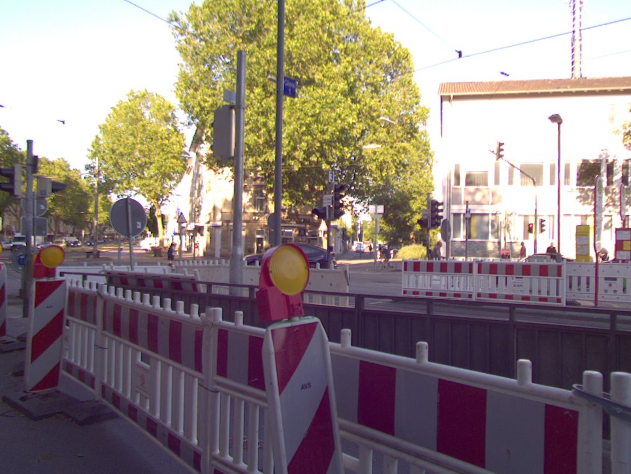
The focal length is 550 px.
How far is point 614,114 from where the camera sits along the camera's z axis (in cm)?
3641

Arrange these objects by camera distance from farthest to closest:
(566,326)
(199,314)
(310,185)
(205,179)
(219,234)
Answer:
(205,179) → (219,234) → (310,185) → (566,326) → (199,314)

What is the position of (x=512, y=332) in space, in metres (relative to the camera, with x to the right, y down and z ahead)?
(3.50, 1.64, 9.52)

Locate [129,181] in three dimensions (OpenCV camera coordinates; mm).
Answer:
(-21659, -6364, 65022)

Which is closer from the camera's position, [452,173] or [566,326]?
[566,326]

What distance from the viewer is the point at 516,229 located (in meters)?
38.0

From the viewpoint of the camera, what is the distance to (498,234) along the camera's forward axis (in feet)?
126

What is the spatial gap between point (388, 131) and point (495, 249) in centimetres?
1372

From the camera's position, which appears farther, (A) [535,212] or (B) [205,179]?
(B) [205,179]

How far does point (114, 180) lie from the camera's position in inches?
2452

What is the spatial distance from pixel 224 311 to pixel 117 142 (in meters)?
61.6

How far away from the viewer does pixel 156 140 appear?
64.0 meters

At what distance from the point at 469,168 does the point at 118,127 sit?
48245 millimetres

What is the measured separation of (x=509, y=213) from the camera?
37.9 m

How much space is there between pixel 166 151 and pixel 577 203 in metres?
41.7

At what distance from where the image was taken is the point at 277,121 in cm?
586

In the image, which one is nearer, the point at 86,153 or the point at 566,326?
the point at 566,326

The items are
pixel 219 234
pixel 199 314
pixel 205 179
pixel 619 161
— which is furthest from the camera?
pixel 205 179

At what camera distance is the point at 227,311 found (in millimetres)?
5992

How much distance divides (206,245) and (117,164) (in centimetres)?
1340

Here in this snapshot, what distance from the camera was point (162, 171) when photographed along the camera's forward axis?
58.9 meters

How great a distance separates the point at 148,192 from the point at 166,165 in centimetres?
583

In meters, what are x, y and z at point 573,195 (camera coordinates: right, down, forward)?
(17.83, -2.76, 36.87)
